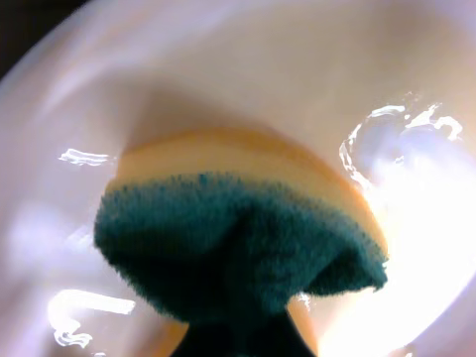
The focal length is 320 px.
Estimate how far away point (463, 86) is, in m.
0.09
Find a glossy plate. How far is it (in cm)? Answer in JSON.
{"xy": [409, 85], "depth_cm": 8.2}
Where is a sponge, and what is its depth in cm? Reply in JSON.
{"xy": [237, 227], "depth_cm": 7.7}
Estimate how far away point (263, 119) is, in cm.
7.9
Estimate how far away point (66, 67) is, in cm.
6.8
